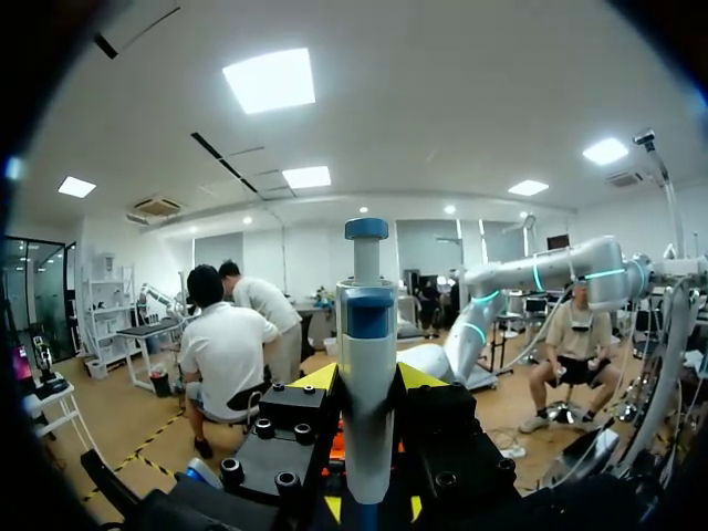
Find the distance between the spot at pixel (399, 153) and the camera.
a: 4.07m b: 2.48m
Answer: b
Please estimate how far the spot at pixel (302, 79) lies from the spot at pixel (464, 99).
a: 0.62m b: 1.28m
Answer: b
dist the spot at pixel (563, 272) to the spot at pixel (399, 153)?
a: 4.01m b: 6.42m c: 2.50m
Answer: c
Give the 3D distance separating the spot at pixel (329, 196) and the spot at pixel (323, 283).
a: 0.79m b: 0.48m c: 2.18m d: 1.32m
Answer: c
